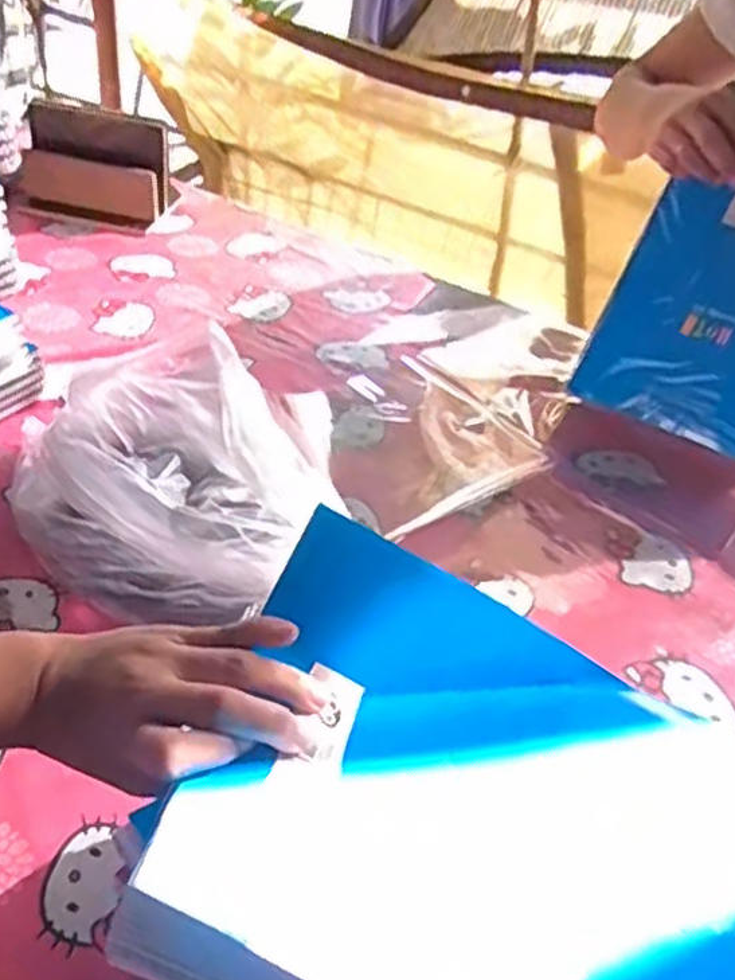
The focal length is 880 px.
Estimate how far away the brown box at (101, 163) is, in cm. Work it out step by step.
Endpoints: (23, 152), (168, 182)
True size ≈ 20.6 cm
Apparent size = √((168 − 23)² + (182 − 152)²) = 148 px
Depth = focal length × true size / apparent size = 880 × 20.6 / 148 = 122.5 cm
